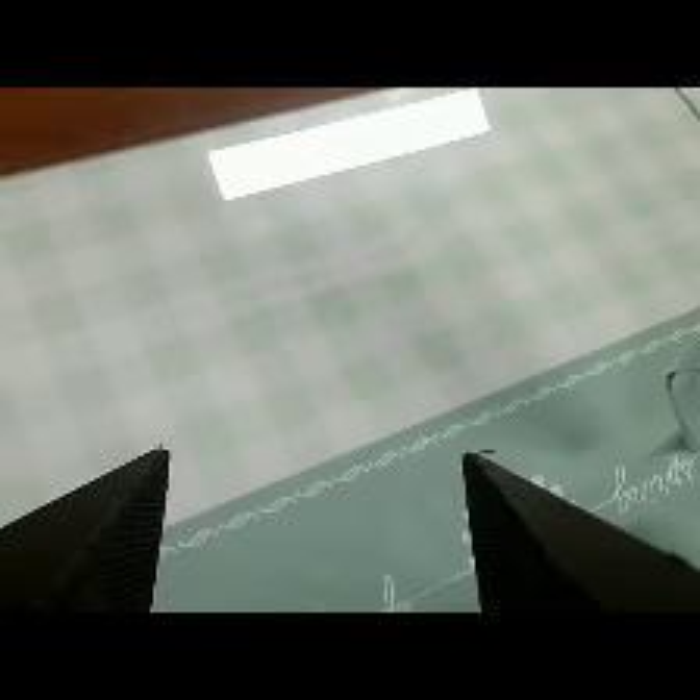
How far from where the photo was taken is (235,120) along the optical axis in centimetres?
79.2

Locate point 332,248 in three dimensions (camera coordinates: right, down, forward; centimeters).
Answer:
(0.6, -11.2, 74.2)

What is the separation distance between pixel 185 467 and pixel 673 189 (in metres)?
0.64

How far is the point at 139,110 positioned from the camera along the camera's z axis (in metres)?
0.76

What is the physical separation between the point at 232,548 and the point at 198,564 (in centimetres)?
2.9

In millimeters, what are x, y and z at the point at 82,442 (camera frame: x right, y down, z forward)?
(-198, 65, 612)

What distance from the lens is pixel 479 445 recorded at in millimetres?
675

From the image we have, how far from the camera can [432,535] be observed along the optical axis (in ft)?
2.06

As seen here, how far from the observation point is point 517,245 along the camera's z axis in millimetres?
786

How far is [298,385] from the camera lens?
67.0cm

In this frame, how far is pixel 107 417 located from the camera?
625 millimetres

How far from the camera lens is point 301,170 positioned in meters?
0.78

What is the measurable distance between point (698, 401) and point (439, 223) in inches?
12.29

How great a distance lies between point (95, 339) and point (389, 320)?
0.27m

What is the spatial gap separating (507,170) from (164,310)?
0.41 meters

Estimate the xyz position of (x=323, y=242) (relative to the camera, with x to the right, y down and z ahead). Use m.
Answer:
(-0.003, -0.119, 0.744)

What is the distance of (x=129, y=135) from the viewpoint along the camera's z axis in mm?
757

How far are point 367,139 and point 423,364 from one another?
27.2 cm
